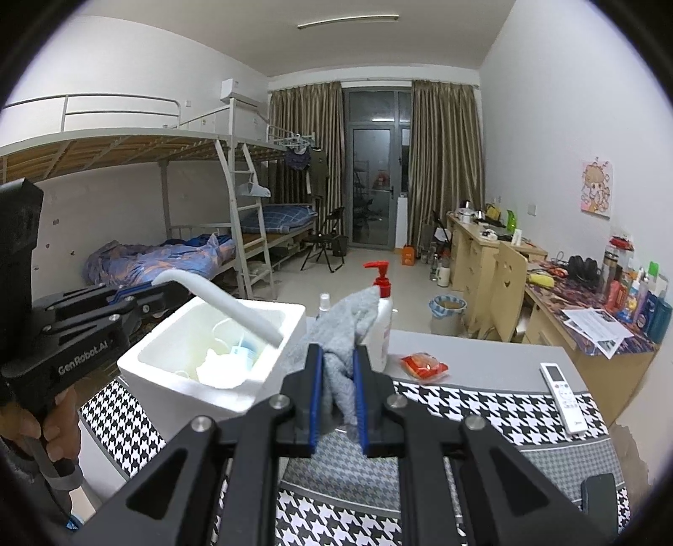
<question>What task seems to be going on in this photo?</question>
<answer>A gripper seems to be picking up or moving a grey cloth above a table.</answer>
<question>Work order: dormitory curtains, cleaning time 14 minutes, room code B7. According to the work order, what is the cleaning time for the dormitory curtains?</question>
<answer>The cleaning time is 14 minutes.</answer>
<question>What's the range from the camera to the box at column 290, row 313? (in m) Roughly is fine.</question>
<answer>0.3 m</answer>
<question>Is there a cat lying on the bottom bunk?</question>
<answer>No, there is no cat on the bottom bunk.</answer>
<question>How far from the camera would you say the red packet at column 425, row 365 is? (in m) Roughly is fine.</question>
<answer>0.4 m</answer>
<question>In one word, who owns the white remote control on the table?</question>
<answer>Unknown</answer>
<question>depth from camera for the spot at column 352, row 82
(in m) Roughly is fine.</question>
<answer>3.1 m</answer>
